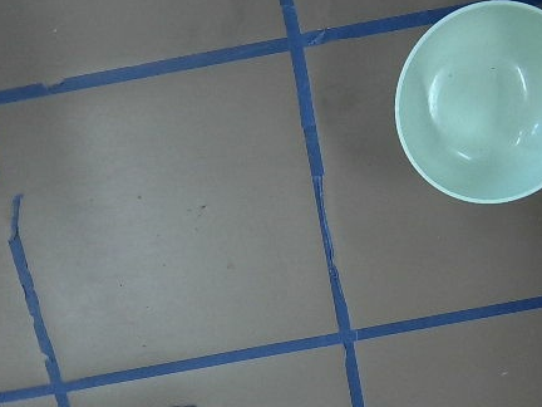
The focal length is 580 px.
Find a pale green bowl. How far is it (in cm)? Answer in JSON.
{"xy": [493, 99], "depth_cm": 44.6}
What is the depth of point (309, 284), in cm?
47.9
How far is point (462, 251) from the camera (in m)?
0.477
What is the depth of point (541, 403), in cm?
50.9
